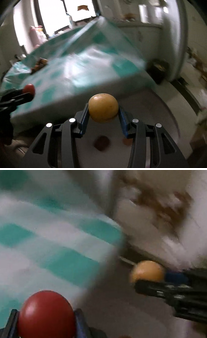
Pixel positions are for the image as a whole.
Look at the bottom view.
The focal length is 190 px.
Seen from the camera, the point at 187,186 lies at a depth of 228.3 centimeters.
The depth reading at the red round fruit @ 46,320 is 9.6 centimeters.
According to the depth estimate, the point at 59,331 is 9.7 centimeters from the camera.
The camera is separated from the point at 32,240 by 26.7 centimeters.
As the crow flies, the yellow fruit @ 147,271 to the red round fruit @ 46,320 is 15.6 centimeters.
